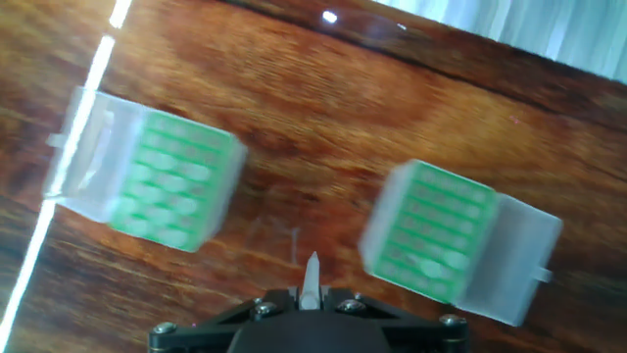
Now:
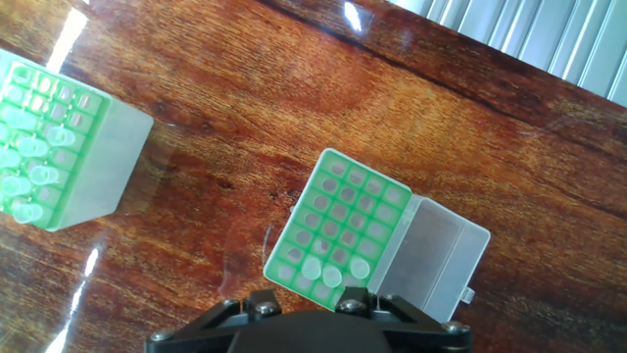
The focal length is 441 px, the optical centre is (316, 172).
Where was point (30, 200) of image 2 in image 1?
[173, 227]
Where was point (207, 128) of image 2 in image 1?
[291, 151]
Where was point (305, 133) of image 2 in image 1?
[378, 146]
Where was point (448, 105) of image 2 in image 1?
[504, 109]
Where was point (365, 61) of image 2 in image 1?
[428, 78]
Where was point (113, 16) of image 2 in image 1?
[204, 61]
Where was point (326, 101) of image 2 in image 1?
[395, 116]
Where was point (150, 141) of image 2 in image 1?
[245, 166]
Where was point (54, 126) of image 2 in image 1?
[189, 164]
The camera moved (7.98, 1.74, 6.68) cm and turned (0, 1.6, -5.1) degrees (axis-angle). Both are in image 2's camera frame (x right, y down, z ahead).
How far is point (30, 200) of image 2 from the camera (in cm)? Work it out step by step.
In image 1: (173, 227)
Lens distortion: small
Without the rotation = (173, 227) rotated by (0, -1.6, 5.1) degrees = (155, 214)
Shift in x = 155 - 30 = 125 px
Pixels from centre = 155 - 316 = -161 px
Depth = (focal length * move right - pixels from centre * move ahead) / shift = (441 * 7.98 - (-161) * 6.68) / 125 = (3519.18 - (-1075.48)) / 125 = 4594.66 / 125 = 36.8 cm
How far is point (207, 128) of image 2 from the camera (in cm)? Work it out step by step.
In image 1: (291, 151)
Lens distortion: small
Without the rotation = (291, 151) rotated by (0, -1.6, 5.1) degrees = (281, 148)
Shift in x = 281 - 207 = 74 px
Pixels from centre = 281 - 316 = -35 px
Depth = (focal length * move right - pixels from centre * move ahead) / shift = (441 * 7.98 - (-35) * 6.68) / 74 = (3519.18 - (-233.8)) / 74 = 3752.98 / 74 = 50.7 cm
